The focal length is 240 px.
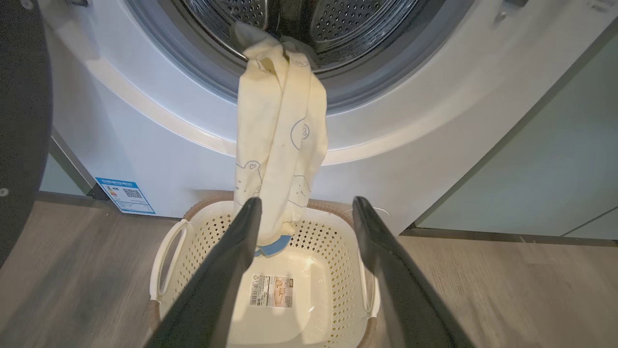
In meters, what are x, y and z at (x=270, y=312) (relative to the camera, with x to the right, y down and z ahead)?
(-0.067, 0.257, 0.419)

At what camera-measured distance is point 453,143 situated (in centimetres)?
31.2

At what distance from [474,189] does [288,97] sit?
0.35 meters

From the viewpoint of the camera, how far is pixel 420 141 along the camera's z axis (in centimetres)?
31.0

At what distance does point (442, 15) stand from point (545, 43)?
106 mm

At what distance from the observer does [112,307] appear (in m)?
0.40

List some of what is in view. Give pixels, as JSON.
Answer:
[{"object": "washing machine door", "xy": [22, 120]}]

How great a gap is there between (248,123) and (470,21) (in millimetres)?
254

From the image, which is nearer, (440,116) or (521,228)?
(440,116)

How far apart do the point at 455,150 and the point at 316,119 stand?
0.20 m

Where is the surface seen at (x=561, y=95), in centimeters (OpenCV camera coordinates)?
(29.5, -8.7, 25.3)

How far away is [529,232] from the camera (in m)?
0.53

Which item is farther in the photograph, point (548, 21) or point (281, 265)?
point (281, 265)

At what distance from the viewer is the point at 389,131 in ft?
1.04

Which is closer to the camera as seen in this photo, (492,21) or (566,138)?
(492,21)

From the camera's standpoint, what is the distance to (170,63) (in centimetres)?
25.4

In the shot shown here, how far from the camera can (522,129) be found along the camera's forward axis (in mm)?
293

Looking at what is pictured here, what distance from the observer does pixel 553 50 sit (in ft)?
0.70
